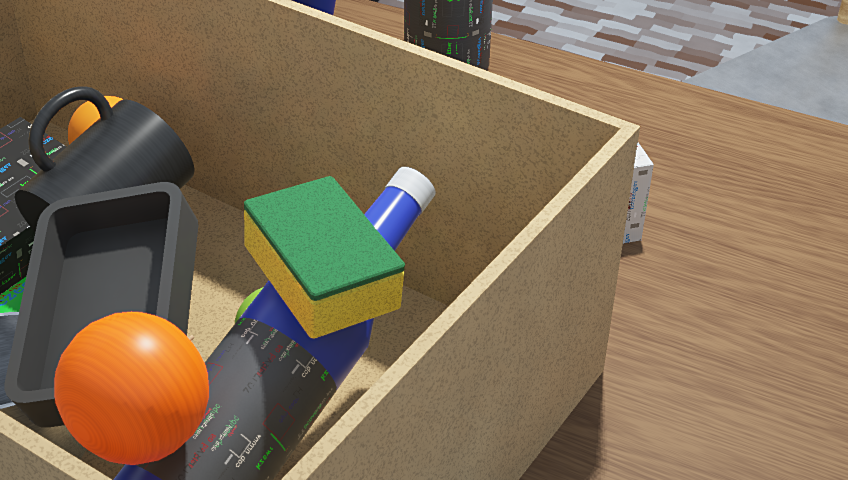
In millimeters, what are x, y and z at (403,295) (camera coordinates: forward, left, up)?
(978, 16, -44)

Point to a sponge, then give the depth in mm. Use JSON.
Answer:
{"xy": [323, 256], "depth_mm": 721}

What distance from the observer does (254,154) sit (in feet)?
3.298

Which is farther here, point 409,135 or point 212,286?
point 212,286

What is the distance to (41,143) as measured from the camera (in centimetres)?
87.0

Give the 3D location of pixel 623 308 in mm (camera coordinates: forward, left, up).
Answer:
(974, -157, -54)

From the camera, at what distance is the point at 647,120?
1175 mm

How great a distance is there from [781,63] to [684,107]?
784 mm

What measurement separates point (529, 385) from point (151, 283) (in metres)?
0.252

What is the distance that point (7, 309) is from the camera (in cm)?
88.3

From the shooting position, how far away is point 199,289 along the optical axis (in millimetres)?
980

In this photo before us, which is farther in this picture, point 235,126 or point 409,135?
point 235,126

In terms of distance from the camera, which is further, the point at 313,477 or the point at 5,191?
the point at 5,191

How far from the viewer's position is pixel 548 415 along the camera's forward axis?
33.24 inches

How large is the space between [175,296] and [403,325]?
0.772 ft

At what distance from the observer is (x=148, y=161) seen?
893mm

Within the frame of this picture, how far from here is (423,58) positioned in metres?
0.842

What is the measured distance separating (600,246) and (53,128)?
58.3 cm
